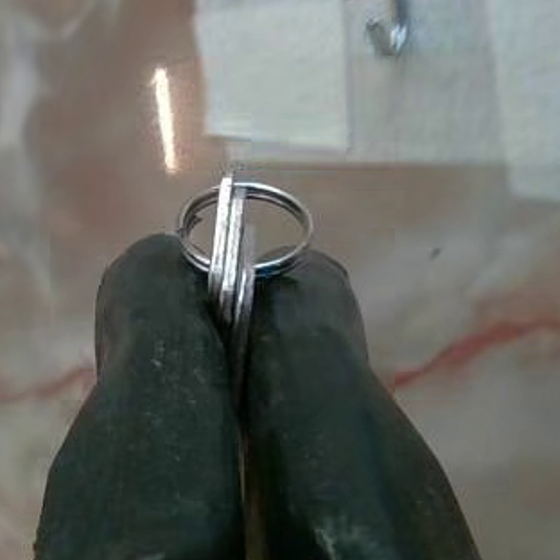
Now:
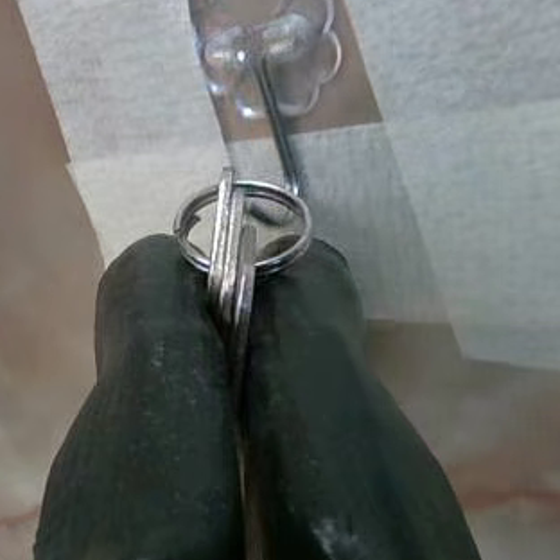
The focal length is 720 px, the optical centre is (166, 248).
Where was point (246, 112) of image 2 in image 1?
out of view
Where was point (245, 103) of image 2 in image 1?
out of view
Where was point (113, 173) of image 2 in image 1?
[234, 23]
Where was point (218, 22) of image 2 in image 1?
out of view
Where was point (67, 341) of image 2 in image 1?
[149, 191]
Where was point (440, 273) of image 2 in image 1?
[507, 115]
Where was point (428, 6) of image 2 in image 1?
out of view
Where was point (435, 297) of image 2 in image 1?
[498, 136]
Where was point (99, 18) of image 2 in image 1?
out of view
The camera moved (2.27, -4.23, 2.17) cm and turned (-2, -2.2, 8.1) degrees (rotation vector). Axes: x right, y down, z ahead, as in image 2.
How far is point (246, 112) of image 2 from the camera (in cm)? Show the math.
Match in image 1: out of view, so can't triangulate
Estimated depth: about 11.1 cm
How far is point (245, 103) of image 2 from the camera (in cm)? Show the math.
Match in image 1: out of view, so can't triangulate
Estimated depth: about 11.1 cm
